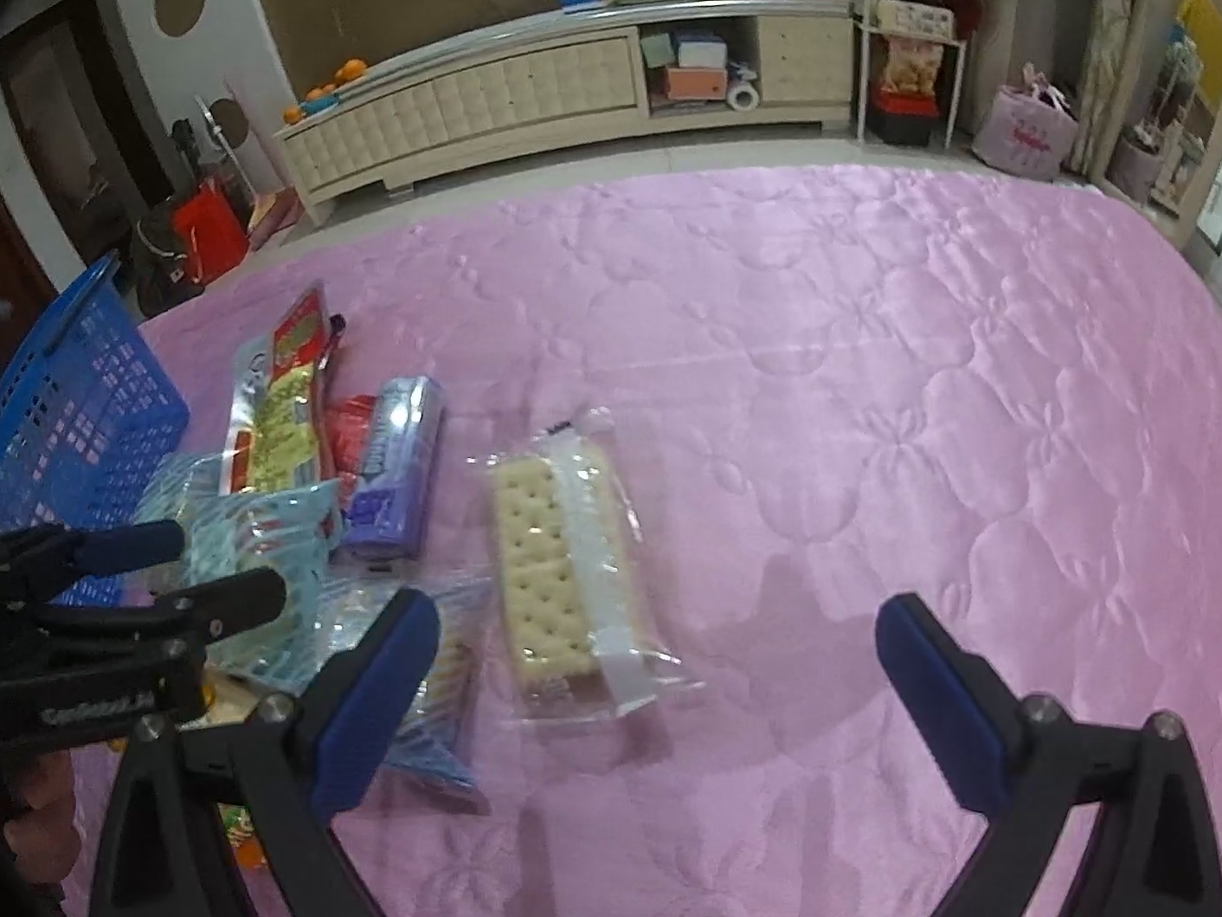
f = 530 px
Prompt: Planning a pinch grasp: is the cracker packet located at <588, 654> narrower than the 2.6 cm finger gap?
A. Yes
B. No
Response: B.

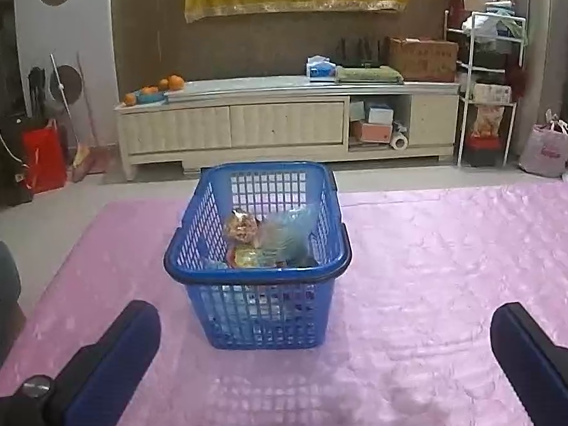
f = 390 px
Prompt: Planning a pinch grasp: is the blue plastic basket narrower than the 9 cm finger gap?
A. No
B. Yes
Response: A.

